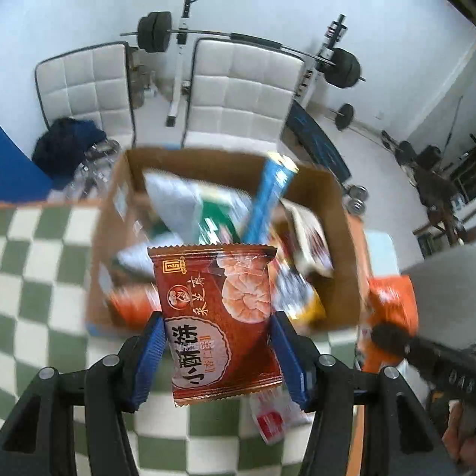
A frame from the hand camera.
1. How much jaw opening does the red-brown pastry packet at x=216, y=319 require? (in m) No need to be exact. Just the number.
0.05
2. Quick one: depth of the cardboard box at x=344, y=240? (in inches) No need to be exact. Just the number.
12
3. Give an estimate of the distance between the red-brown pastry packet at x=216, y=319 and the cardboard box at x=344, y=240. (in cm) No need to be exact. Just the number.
28
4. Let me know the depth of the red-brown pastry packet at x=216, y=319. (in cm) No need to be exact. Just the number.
11
